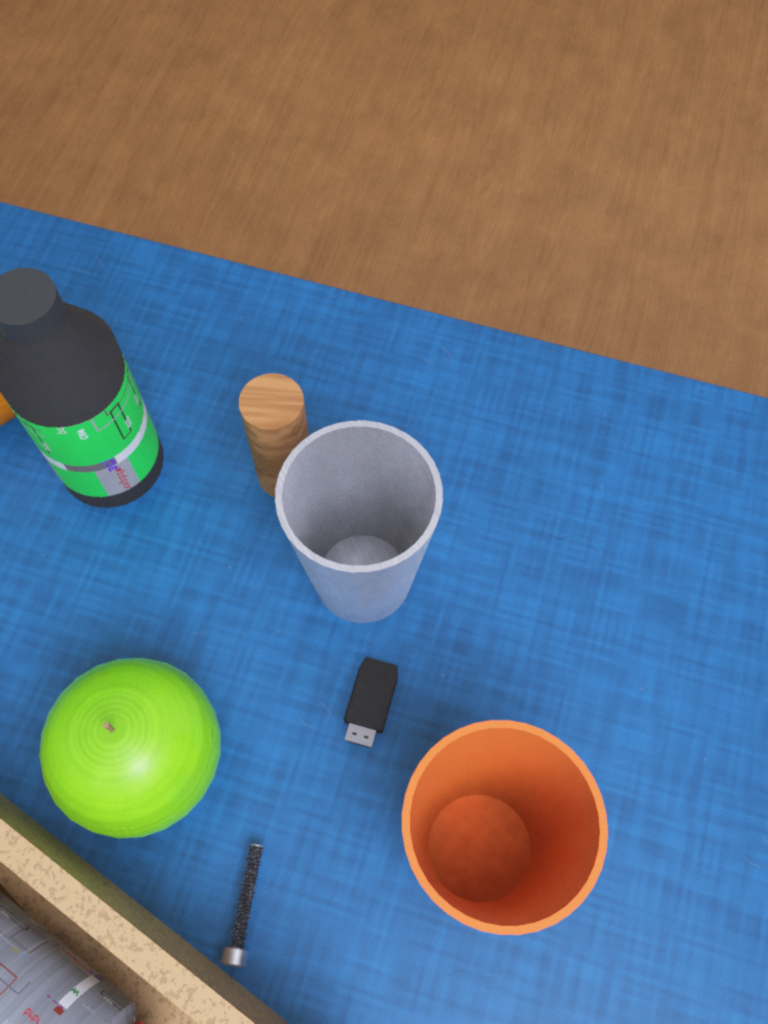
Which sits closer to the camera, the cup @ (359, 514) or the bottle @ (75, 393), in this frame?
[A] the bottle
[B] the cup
[A]

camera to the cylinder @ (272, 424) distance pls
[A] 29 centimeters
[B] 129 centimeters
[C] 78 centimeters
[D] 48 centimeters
[D]

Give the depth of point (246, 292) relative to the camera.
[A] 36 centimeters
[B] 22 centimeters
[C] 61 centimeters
[C]

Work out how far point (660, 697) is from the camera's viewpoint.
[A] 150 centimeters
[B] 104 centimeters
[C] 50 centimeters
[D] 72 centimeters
[C]

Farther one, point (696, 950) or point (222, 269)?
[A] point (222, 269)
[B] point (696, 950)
[A]

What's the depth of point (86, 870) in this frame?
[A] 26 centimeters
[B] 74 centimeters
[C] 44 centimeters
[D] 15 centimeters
[C]

